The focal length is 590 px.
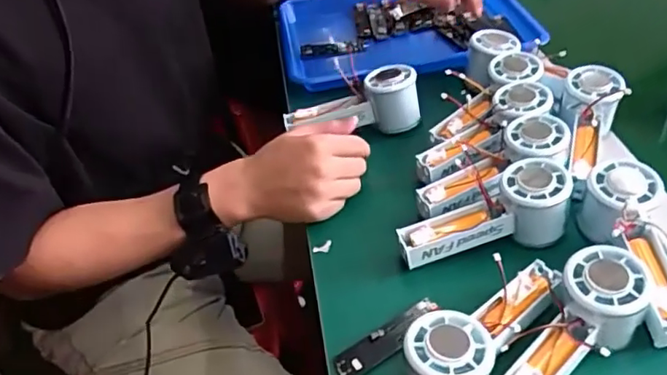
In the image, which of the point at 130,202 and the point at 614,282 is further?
the point at 130,202

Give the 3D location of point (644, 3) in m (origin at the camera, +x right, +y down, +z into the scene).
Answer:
(0.793, -0.470, 1.458)

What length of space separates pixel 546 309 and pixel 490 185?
128mm

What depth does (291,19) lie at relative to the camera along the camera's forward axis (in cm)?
91.9

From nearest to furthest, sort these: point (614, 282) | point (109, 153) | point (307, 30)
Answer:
point (614, 282) → point (109, 153) → point (307, 30)

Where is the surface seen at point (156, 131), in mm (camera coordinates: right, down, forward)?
(-192, -61, 643)

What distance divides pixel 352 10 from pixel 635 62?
3.346ft

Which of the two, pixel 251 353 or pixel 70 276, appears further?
pixel 251 353

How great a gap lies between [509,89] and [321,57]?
0.963 ft

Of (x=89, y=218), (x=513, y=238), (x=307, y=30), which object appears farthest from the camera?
(x=307, y=30)

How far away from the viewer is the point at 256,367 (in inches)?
26.34

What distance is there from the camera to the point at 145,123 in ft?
2.036

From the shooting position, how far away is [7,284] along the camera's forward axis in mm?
571

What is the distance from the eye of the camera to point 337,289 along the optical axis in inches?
20.51

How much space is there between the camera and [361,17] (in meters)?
0.889

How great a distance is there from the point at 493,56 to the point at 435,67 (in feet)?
0.316

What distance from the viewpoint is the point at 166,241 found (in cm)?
56.1

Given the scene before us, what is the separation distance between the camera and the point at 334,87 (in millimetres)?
718

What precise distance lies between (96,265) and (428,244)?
31.5 cm

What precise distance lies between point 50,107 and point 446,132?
1.246 ft

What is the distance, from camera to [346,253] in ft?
1.743

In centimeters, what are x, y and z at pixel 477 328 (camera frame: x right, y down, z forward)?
(9.6, 9.5, 38.9)
